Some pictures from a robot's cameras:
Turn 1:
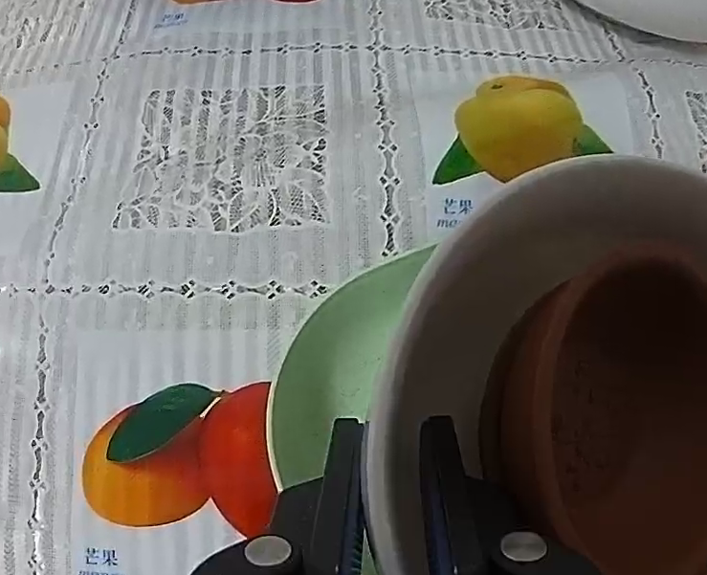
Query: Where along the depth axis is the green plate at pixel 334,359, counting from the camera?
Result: 6.1 inches
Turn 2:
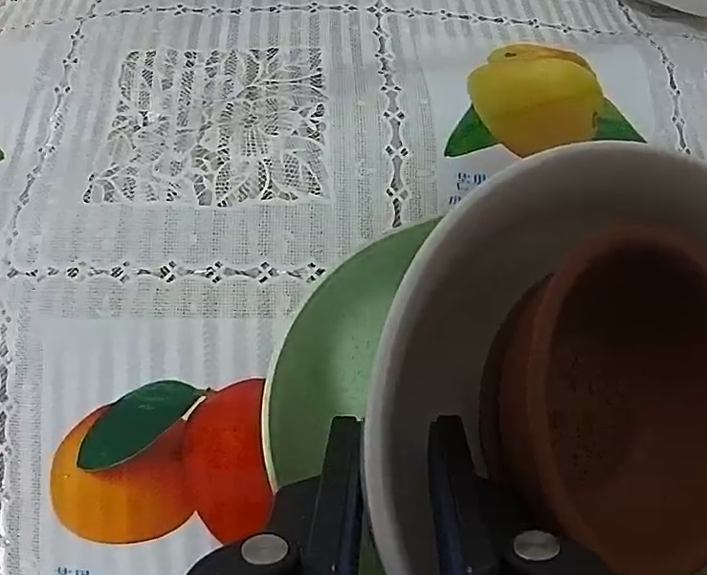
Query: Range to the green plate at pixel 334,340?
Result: 5.1 inches
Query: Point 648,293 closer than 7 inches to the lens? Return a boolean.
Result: true
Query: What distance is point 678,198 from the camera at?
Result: 4.6 inches
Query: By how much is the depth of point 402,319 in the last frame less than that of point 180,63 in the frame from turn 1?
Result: 5.9 inches
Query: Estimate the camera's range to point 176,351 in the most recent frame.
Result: 6.5 inches
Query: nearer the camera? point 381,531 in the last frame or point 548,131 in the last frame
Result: point 381,531 in the last frame
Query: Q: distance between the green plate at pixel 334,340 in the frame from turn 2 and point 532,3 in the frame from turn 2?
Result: 7.6 inches
